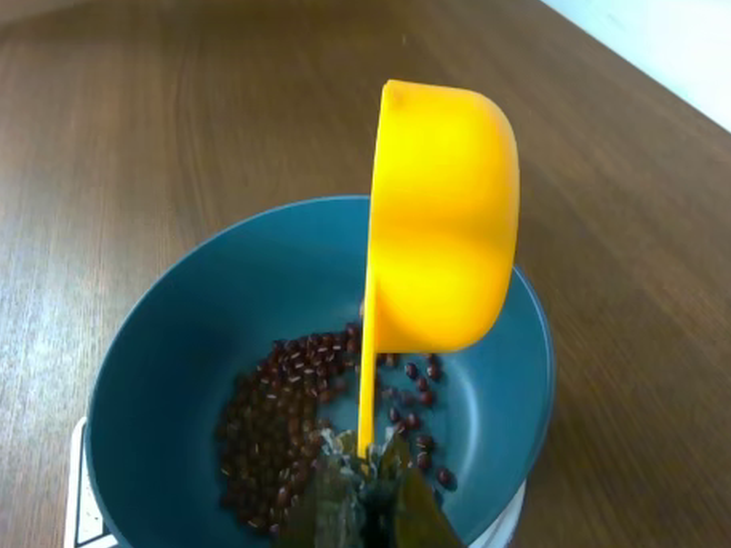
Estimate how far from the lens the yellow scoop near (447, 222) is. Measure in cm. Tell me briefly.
Roughly 10.2 centimetres.
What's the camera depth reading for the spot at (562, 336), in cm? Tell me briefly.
Estimated at 29.5 centimetres.
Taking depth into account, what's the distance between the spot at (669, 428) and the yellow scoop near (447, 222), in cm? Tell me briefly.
22.1 centimetres or so.
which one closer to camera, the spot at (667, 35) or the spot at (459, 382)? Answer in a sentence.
The spot at (459, 382) sits closer.
